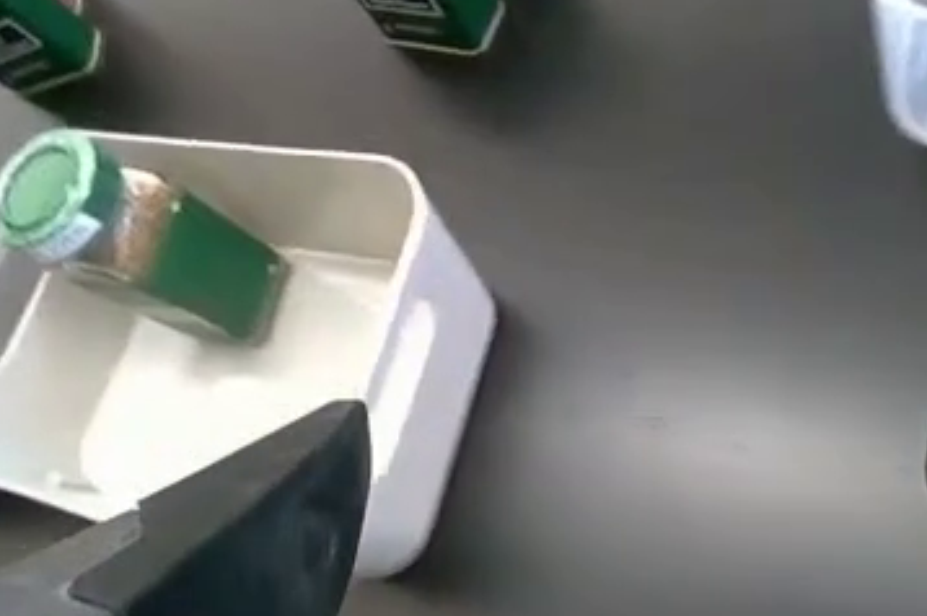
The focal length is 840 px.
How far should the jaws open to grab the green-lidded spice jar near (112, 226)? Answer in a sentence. A grasp on the green-lidded spice jar near (112, 226) requires a jaw opening of about 46 mm.
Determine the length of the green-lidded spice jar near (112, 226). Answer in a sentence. Lengthwise, the green-lidded spice jar near (112, 226) comes in at around 111 mm.
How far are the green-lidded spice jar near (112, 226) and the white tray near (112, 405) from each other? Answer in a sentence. The segment joining the green-lidded spice jar near (112, 226) and the white tray near (112, 405) has a length of 129 mm.
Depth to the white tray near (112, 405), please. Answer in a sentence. From where the picture was taken, the white tray near (112, 405) is about 376 mm away.
